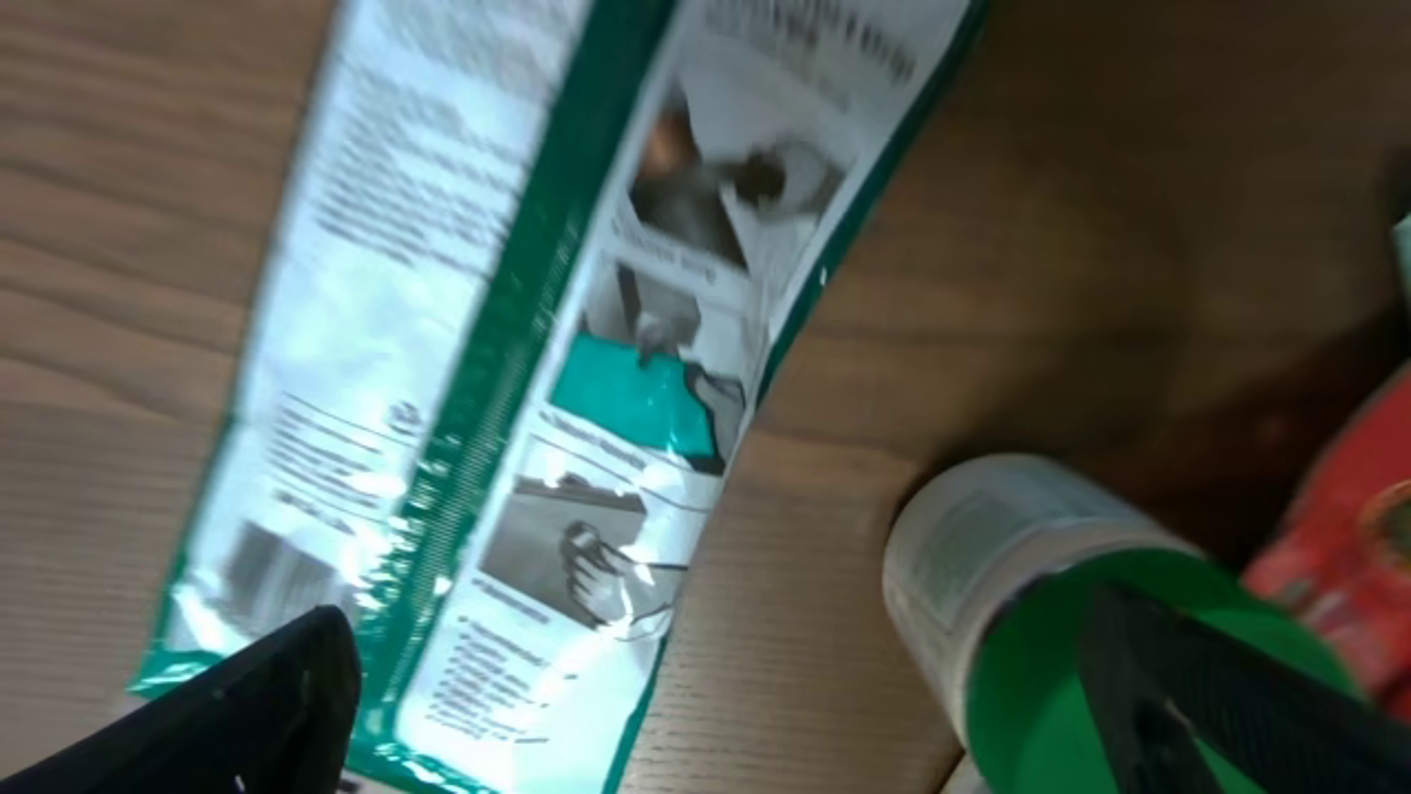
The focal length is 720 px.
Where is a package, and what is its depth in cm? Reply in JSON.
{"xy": [589, 173], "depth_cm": 16.3}
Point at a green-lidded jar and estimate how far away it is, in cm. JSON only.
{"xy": [1017, 537], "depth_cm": 15.7}
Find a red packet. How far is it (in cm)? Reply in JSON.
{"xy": [1330, 572], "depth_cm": 18.8}
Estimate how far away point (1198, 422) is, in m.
0.204
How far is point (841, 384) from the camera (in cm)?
19.6
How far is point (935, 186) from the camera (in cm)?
18.4
